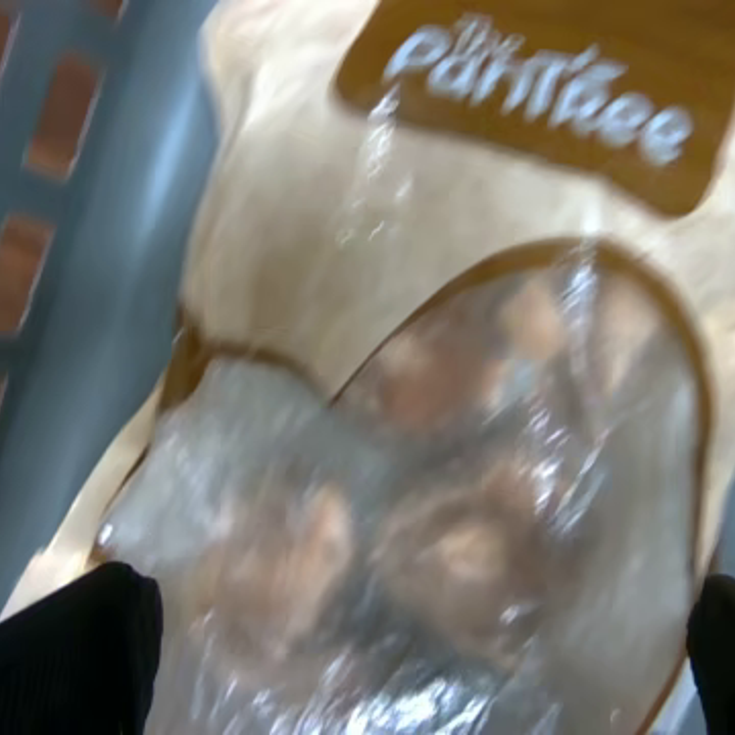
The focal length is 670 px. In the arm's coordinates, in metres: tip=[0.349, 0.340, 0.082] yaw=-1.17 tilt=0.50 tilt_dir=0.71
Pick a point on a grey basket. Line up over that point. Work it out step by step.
Grey basket: at (74, 366)
Where the gripper would land: (442, 549)
Gap right in the picture ≈ -0.092 m
Gap up in the picture ≈ 0.035 m
Picture right, in the arm's axes = (cos(yaw), sin(yaw)) = (cos(-1.17), sin(-1.17)) = (0.390, -0.921)
Picture up, in the arm's axes = (-sin(yaw), cos(yaw)) = (0.921, 0.390)
Move = gap right × picture right + gap up × picture up = -0.092 × (0.390, -0.921) + 0.035 × (0.921, 0.390) = (-0.004, 0.098) m
Target = tip + move = (0.349, 0.340) + (-0.004, 0.098) = (0.345, 0.438) m
Length of the move = √((-0.004)² + 0.098²) = 0.098 m
Lined up to begin with (within 0.02 m)? 0.098 ≥ 0.02, so no
